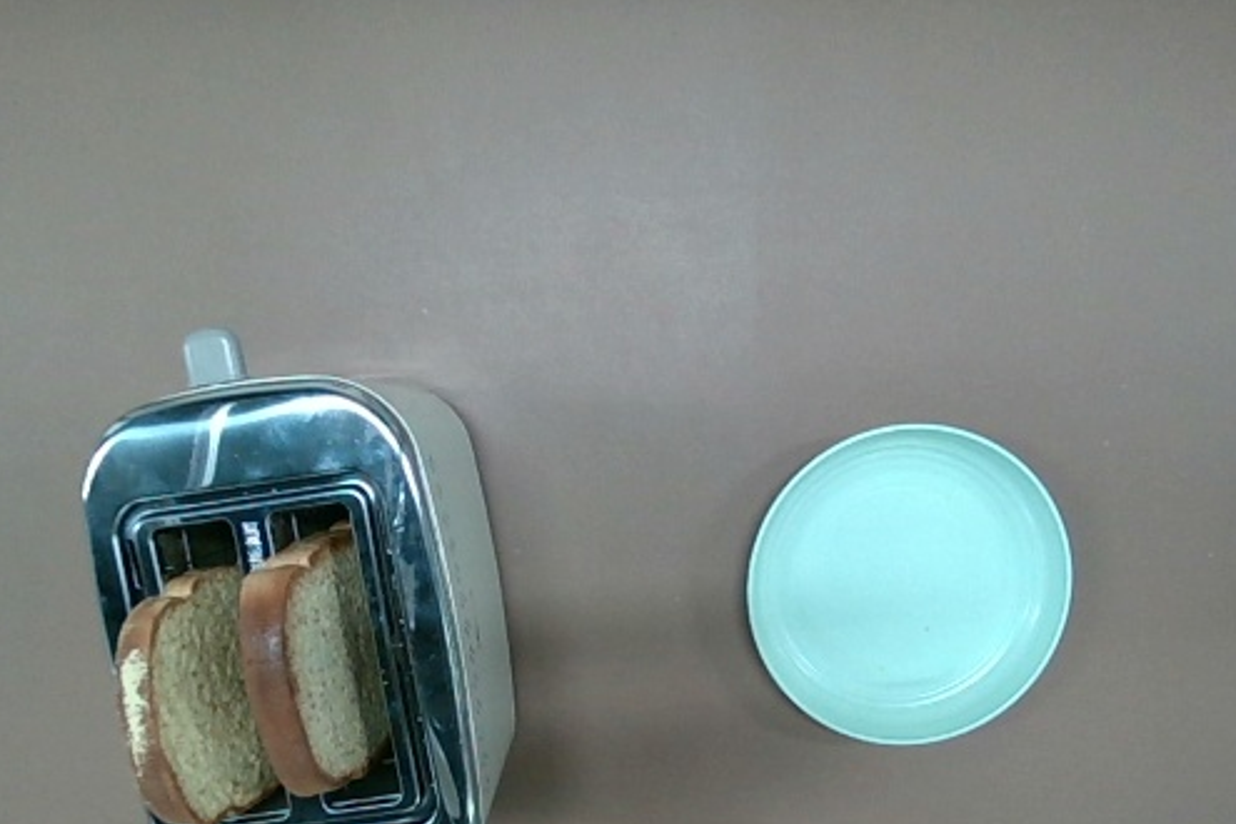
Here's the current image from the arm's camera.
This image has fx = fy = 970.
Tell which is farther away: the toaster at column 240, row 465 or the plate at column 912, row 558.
plate
